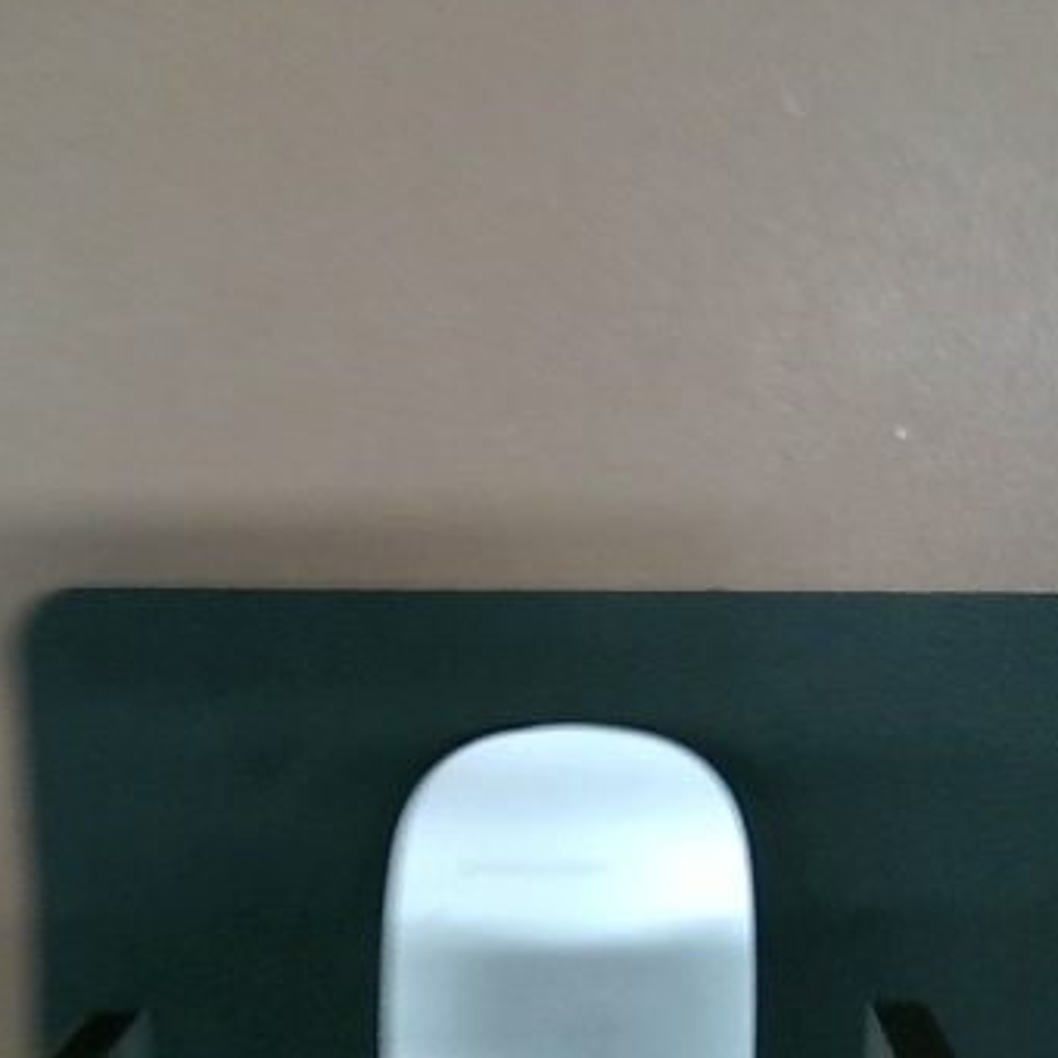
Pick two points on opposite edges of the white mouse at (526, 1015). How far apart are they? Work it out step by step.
Actual size: about 6.1 cm
Opposite edges: (381, 1015), (754, 1015)
Size in the image = 754 - 381 = 373 px
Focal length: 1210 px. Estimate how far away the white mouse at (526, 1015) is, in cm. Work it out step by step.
Depth = focal length * actual size / size in the image = 1210 * 6.1 / 373 = 19.8 cm
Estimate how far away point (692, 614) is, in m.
0.205
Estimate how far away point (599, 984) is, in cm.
19.6
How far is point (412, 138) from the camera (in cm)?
19.5
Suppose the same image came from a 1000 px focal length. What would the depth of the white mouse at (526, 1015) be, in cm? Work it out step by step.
Depth = focal length * actual size / size in the image = 1000 * 6.1 / 373 = 16.4 cm
